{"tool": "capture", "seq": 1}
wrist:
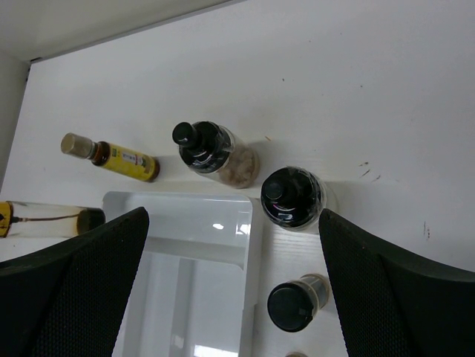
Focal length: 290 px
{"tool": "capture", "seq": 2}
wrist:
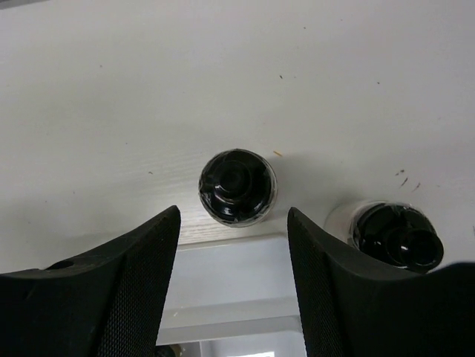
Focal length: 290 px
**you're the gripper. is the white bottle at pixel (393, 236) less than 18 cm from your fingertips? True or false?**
True

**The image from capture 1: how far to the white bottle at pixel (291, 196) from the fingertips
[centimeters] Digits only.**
10.7

